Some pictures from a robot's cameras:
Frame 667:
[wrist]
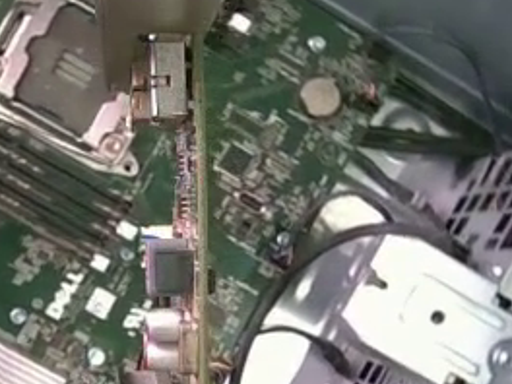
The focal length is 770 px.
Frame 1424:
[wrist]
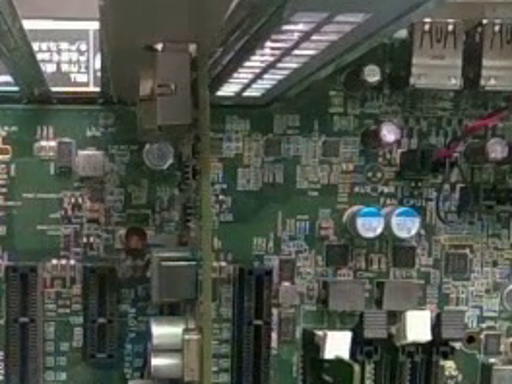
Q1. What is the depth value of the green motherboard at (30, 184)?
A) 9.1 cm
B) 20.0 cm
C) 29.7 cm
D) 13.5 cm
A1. B

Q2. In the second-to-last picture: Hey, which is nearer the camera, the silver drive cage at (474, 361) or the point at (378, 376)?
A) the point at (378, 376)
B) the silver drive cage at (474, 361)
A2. B

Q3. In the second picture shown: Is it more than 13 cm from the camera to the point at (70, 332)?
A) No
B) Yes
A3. B

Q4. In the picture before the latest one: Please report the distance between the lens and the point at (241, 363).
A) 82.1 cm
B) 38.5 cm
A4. B

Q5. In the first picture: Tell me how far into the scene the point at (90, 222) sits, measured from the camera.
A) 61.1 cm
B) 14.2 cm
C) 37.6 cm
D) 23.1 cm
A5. C

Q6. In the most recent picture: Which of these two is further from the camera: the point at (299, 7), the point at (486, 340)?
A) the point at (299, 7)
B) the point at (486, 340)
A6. B

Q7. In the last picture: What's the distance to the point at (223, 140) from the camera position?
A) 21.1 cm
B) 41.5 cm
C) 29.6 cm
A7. A

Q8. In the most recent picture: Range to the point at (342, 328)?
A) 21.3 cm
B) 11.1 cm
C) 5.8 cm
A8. A

